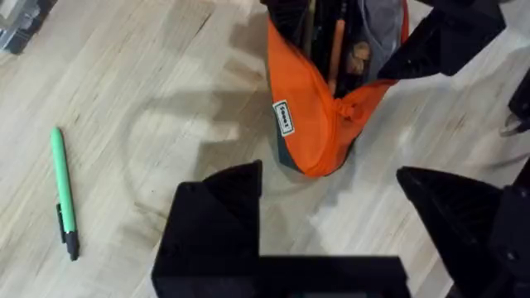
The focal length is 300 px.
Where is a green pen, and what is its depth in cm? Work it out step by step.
Location: (64, 192)
Endpoints: (53, 128), (73, 260)
Span in pixels = sqrt((73 - 53)**2 + (260 - 128)**2) = 134 px
True span ~ 14.4 cm
Depth = focal length * true span / span in pixels = 300 * 14.4 / 134 = 32.2 cm
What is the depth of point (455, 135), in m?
0.396
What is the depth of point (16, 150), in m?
0.324
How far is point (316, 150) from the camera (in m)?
0.302
